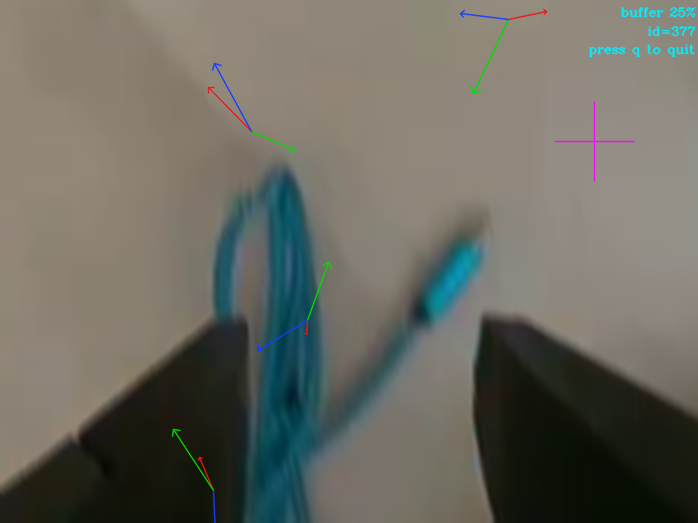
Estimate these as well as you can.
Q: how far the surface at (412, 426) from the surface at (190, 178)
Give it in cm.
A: The surface at (412, 426) and the surface at (190, 178) sit about 8.8 cm from each other.
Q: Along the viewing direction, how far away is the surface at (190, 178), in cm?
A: From the lens, the surface at (190, 178) is about 23.4 cm away.
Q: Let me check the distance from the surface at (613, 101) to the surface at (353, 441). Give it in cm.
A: Straight-line distance, the surface at (613, 101) to the surface at (353, 441): 10.9 cm.
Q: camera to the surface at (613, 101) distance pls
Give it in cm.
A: In camera coordinates, the surface at (613, 101) has a depth of 22.8 cm.
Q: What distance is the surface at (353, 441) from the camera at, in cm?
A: In this image, the depth of the surface at (353, 441) is roughly 26.0 cm.
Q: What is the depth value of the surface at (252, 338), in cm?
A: The range from the camera to the surface at (252, 338) is 25.0 cm.
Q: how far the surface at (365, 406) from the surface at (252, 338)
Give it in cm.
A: The real-world distance between the surface at (365, 406) and the surface at (252, 338) is approximately 3.4 cm.
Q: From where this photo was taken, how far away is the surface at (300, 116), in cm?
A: The surface at (300, 116) has a depth from the camera of 22.9 cm.
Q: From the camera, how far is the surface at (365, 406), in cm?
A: From the lens, the surface at (365, 406) is about 25.5 cm away.
